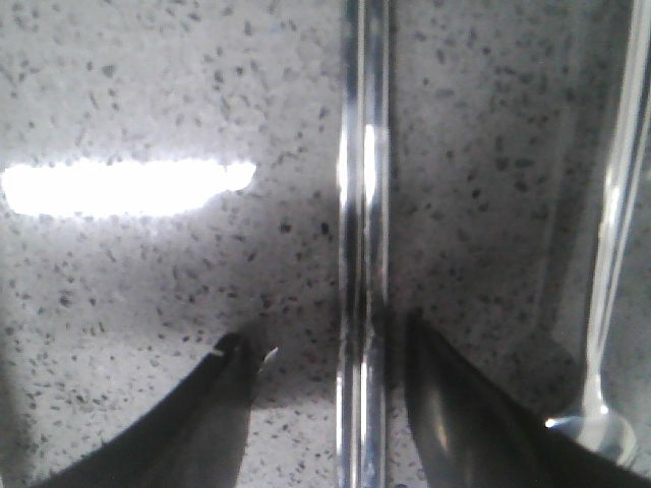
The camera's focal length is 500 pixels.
> depth from camera for the spoon near (x=615, y=255)
(in cm) No need to be exact.
About 12cm
> pixel (x=352, y=53) vs pixel (x=333, y=402), which is further away
Pixel (x=333, y=402)
> Measure how far pixel (x=37, y=176) and the speckled grey countertop near (x=154, y=286) are from each other. (in cm) No need to be exact.
About 3cm
> What distance separates the speckled grey countertop near (x=154, y=286) from the camera? (in cm) No need to be exact.
About 12cm
> Say how far pixel (x=358, y=404) is from the spoon near (x=615, y=255). (in cm) No need to be exact.
About 7cm
> Work out how far pixel (x=474, y=155) is from the camera's viewpoint. (in cm) No need to be exact.
About 11cm
> Find the distance between pixel (x=37, y=176) and the camera. (in cm) No need to be exact.
About 11cm
> How far is pixel (x=358, y=404) from me, looking through this camera? (in cm) No need to be exact.
About 13cm
